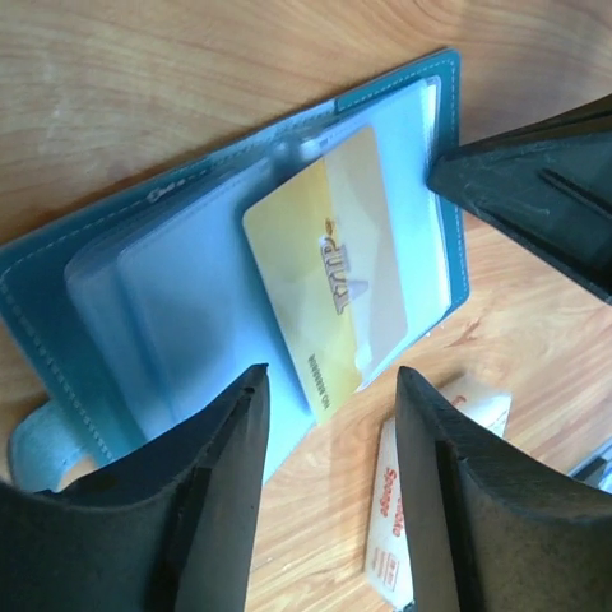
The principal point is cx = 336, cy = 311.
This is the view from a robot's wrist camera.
Assuming camera axes x forward, y left, z up, what's the position vector of the tan-gold credit card with respect to the gripper fingertips, in cm?
Answer: (0.7, 0.4, 4.2)
